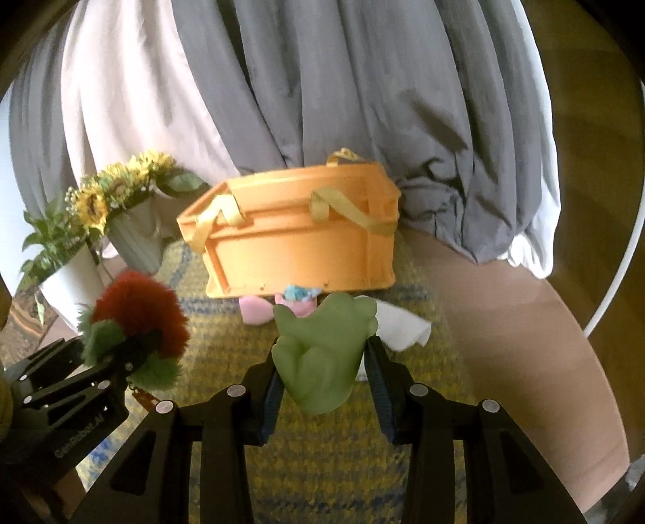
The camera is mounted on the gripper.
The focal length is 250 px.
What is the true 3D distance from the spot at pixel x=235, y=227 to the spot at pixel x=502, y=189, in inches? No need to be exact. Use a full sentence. The vector from the spot at pixel x=235, y=227 to the spot at pixel x=502, y=189 has a length of 16 inches.
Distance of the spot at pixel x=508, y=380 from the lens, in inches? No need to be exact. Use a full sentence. The camera sees the spot at pixel x=508, y=380 at a depth of 8 inches.
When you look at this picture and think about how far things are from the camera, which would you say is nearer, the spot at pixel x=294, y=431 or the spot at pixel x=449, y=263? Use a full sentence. Of the two, the spot at pixel x=294, y=431 and the spot at pixel x=449, y=263, the one nearest the camera is the spot at pixel x=294, y=431.
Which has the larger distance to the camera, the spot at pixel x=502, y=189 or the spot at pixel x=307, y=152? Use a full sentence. Of the spot at pixel x=502, y=189 and the spot at pixel x=307, y=152, the one farther from the camera is the spot at pixel x=307, y=152.
